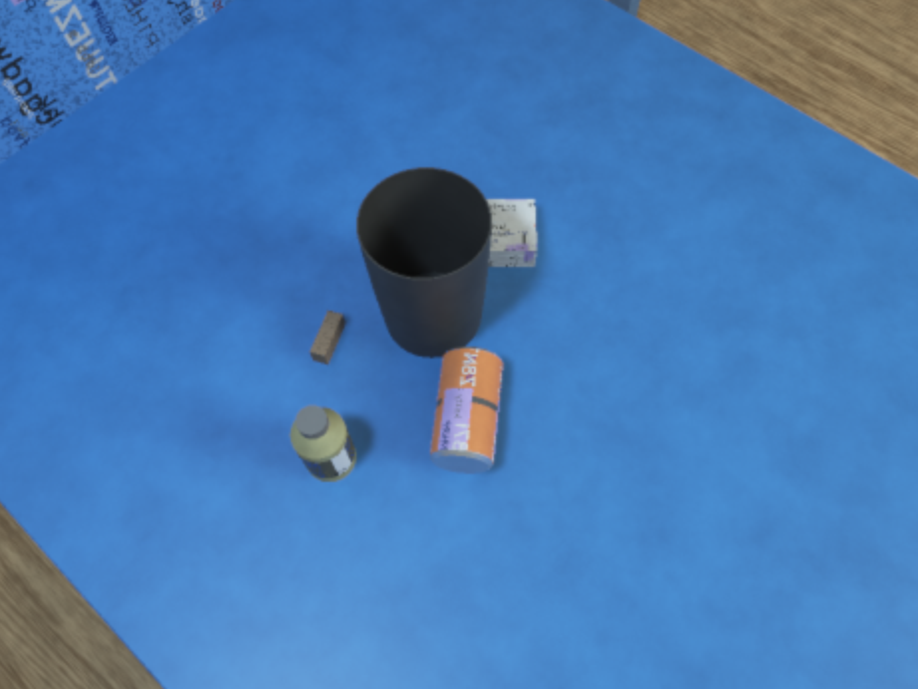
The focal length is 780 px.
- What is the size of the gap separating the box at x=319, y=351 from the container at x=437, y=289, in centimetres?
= 4.4
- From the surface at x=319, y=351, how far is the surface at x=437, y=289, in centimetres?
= 19.7
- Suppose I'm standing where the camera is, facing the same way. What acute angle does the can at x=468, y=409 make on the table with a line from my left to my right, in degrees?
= 84
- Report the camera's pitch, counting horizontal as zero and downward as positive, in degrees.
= 64
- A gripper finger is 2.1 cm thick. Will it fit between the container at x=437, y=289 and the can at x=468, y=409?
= Nope.
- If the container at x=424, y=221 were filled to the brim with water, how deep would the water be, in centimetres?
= 18.1
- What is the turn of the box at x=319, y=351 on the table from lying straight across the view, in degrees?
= 72
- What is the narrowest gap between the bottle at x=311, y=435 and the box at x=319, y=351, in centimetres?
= 8.3
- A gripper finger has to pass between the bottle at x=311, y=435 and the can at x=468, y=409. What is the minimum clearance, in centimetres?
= 8.1
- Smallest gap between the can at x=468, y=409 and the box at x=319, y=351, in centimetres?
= 12.8
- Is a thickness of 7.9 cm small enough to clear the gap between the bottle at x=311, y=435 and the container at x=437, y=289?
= Yep.
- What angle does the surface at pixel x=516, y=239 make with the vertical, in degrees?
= 87
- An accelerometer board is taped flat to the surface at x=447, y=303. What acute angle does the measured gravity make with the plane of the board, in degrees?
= 2
